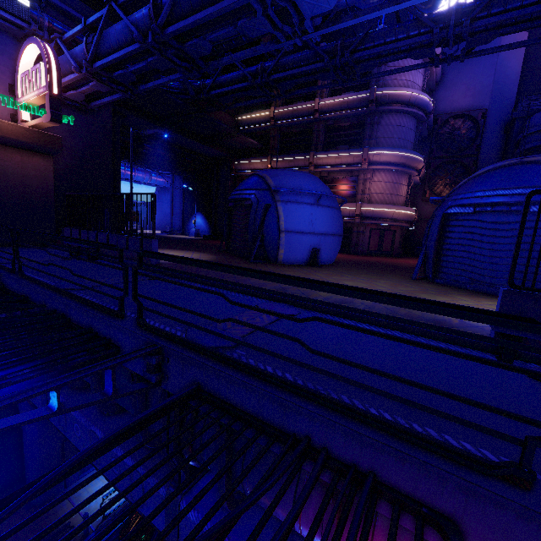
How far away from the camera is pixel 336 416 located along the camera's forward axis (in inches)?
104

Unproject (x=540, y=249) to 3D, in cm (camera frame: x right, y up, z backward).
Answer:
(482, 37, -483)

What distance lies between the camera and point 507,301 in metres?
5.04

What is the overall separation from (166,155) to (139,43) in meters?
18.1

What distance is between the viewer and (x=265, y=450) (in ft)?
8.72

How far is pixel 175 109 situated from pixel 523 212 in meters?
22.5

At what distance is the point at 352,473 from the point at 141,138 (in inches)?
1157

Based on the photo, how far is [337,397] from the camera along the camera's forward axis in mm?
3184

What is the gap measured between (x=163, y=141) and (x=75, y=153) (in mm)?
10022

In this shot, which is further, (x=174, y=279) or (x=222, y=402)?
(x=174, y=279)

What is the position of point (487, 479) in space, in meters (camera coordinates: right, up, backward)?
(1.65, -1.59, -2.06)

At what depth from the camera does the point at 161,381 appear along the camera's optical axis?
3.96 metres

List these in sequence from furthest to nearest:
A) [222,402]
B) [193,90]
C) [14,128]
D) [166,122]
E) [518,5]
1. [166,122]
2. [193,90]
3. [14,128]
4. [518,5]
5. [222,402]

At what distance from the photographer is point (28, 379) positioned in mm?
3424

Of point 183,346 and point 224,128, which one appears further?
point 224,128

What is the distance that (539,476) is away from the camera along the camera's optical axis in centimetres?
230

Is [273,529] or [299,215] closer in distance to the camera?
[273,529]

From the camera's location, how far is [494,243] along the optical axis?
10023 mm

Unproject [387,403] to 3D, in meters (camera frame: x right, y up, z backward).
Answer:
(1.36, -1.55, -3.14)

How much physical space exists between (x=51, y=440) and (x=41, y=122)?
15.7 metres

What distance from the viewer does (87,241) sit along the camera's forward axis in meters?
5.09

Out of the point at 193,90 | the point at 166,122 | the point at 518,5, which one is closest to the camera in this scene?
the point at 518,5

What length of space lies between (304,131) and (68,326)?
2789 cm
